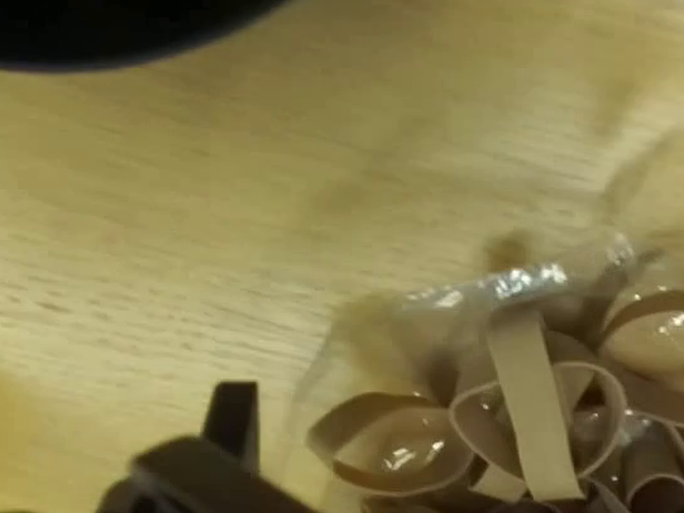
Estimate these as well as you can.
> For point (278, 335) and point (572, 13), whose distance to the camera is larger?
Point (278, 335) sits farther back.
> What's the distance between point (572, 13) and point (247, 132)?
My estimate is 8.6 centimetres.
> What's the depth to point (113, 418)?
Point (113, 418) sits about 29.2 centimetres away.
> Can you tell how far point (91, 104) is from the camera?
The depth is 24.5 centimetres.
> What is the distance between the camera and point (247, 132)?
About 24.4 centimetres from the camera.
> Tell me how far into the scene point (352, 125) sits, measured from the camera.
It's 24.0 centimetres away.
